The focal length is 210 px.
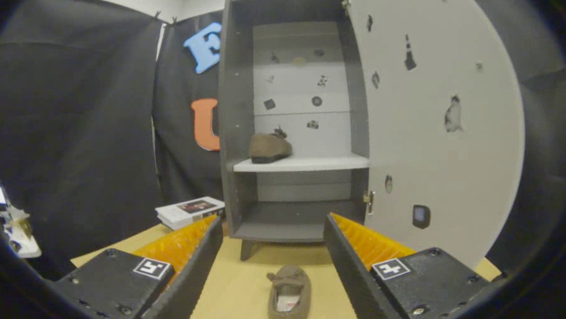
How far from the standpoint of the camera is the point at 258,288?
0.420 metres

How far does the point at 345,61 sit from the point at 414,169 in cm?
59.2

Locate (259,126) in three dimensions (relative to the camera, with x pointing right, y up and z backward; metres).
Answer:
(-0.086, 0.136, -0.746)

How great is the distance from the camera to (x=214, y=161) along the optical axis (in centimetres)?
102.5

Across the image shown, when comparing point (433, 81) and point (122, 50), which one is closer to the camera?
point (433, 81)

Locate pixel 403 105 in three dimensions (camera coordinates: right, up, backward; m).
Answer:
(0.186, 0.090, -0.269)

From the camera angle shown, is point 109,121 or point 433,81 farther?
point 109,121

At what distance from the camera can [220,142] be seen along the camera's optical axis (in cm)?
47.6

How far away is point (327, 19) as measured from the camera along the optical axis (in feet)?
2.100

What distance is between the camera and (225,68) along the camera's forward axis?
466mm

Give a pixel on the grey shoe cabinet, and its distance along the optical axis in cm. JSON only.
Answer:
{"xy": [240, 116], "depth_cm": 58.7}

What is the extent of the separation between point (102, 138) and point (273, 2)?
41.02 inches

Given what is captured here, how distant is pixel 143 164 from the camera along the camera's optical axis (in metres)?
0.982

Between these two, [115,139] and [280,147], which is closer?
[280,147]

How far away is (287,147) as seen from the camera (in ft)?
2.103

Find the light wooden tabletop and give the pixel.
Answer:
[234, 299]

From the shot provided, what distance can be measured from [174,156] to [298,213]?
816 millimetres

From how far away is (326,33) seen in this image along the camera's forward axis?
0.678 metres

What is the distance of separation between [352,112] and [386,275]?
2.222 ft
